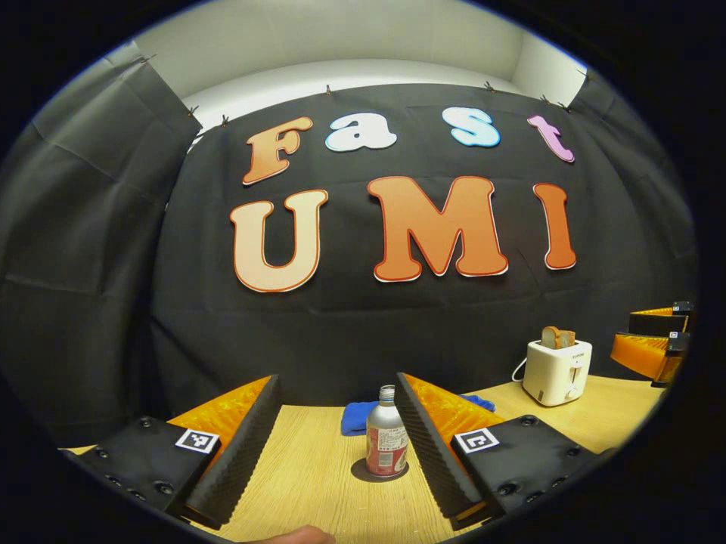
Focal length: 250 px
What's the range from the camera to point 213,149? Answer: Depth: 789 mm.
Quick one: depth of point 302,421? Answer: 451 mm or so.
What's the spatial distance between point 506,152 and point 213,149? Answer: Roughly 1158 mm.
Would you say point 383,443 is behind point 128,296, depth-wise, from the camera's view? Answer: Nope
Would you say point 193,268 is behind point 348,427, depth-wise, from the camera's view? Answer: Yep
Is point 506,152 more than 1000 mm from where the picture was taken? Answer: Nope
